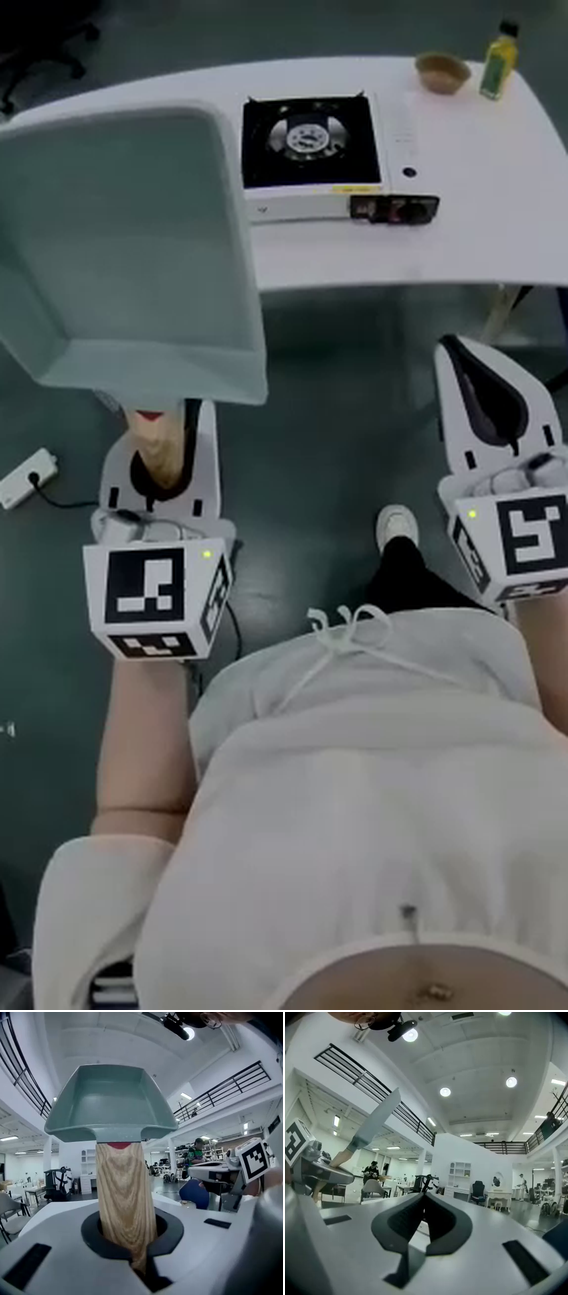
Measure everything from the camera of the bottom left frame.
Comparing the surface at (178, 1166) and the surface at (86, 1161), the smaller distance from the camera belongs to the surface at (86, 1161).
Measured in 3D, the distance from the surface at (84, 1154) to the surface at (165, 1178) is 399 cm.
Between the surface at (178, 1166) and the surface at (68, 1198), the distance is 444 cm.
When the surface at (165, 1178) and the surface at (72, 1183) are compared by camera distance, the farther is the surface at (165, 1178).
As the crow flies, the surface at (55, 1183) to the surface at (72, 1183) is 96 cm.
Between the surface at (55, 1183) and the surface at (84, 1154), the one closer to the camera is the surface at (55, 1183).
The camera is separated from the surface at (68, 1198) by 185 cm.
